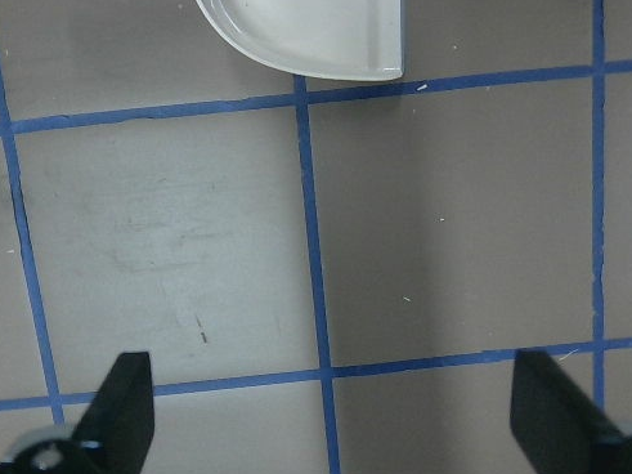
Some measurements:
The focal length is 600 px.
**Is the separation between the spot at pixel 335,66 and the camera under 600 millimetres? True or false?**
True

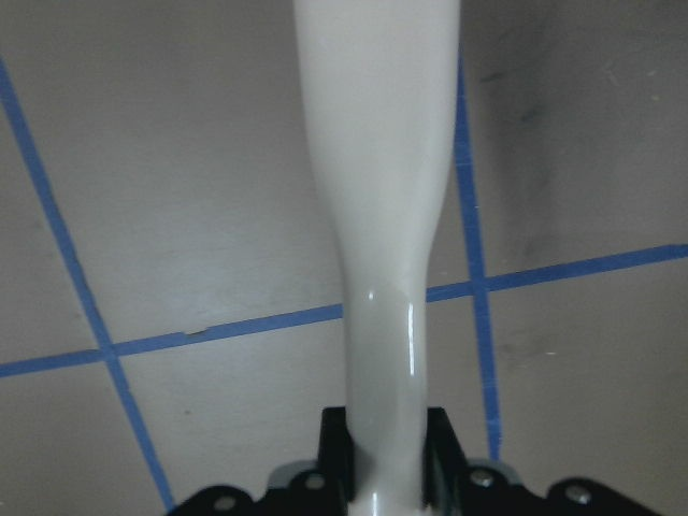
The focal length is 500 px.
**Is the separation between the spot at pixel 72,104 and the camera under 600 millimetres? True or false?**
True

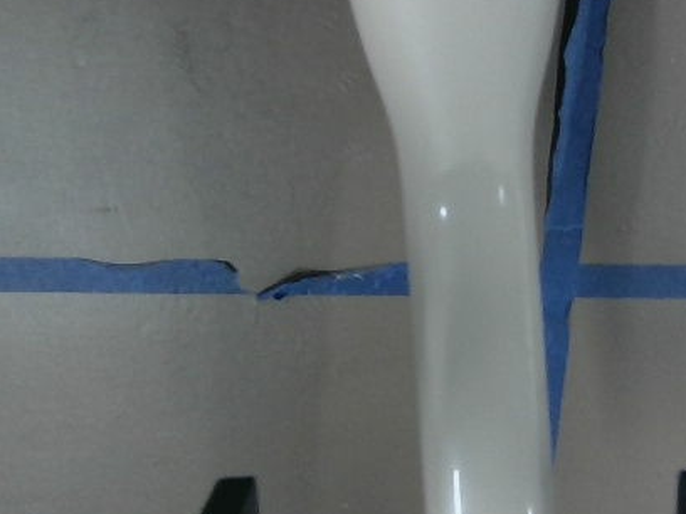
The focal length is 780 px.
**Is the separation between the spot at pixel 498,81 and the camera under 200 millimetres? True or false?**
True

